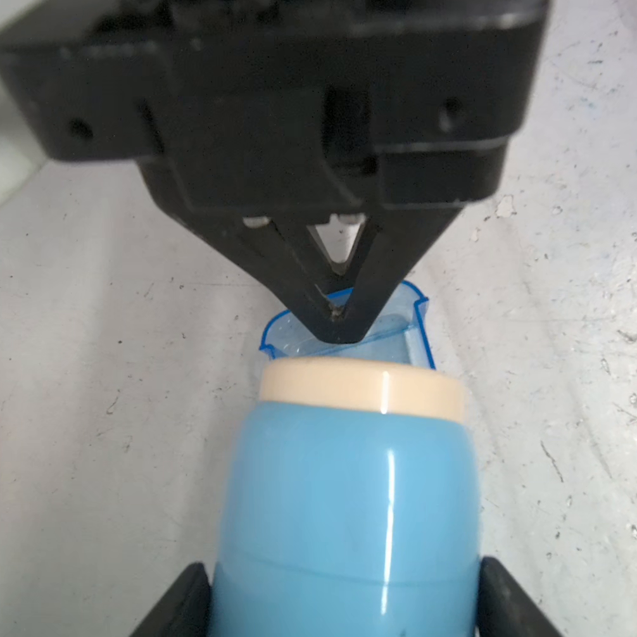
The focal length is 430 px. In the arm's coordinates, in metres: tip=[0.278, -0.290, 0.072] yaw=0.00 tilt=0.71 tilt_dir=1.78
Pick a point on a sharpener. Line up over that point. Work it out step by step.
Sharpener: pixel (347, 513)
Where the gripper would land: (326, 577)
Offset right in the image: about 0.008 m
Offset up in the image: about 0.016 m
Image right, in the arm's axes = (cos(yaw), sin(yaw)) = (cos(0.00), sin(0.00)) = (1.000, 0.000)
Image up, in the arm's axes = (-sin(yaw), cos(yaw)) = (0.000, 1.000)
Move = offset right * image right + offset up * image up = 0.008 * (1.000, 0.000) + 0.016 * (0.000, 1.000) = (0.008, 0.016) m
Goal = tip + move = (0.278, -0.290) + (0.008, 0.016) = (0.286, -0.274) m
Length of the move = sqrt(0.008^2 + 0.016^2) = 0.018 m
Lined up to begin with (within 0.02 m)? 0.018 < 0.02, so yes
